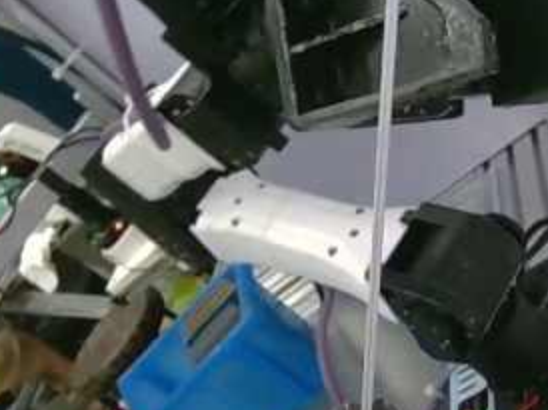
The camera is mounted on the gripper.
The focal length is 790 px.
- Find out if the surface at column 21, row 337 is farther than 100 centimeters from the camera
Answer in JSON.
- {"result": true}
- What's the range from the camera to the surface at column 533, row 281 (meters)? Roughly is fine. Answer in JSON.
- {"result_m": 0.60}
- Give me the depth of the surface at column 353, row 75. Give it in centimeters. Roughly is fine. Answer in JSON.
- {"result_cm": 25}
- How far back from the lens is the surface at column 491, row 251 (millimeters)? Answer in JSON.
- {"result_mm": 477}
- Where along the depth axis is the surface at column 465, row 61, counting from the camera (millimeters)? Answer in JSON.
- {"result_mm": 202}
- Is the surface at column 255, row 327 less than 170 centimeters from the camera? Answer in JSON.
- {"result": true}
